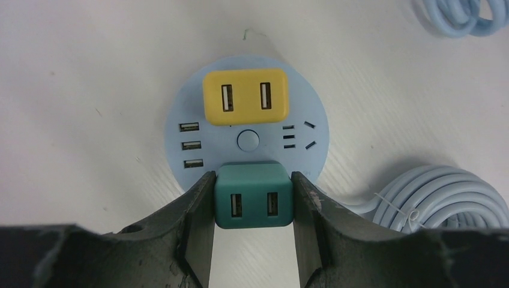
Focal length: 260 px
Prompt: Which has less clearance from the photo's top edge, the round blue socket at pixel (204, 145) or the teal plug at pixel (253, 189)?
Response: the round blue socket

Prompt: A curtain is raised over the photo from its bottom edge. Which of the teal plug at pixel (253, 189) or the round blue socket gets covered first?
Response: the teal plug

